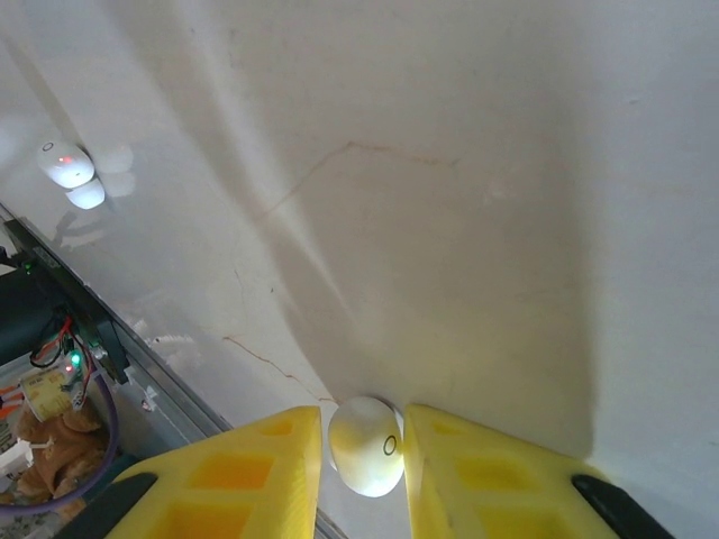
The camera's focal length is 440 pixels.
For the white earbud to get to the red light, it must be dragged across the image to the left.
The vertical direction in the image that takes the gripper toward the red light is up.
the red light is the destination; in depth from the camera, the white earbud goes farther
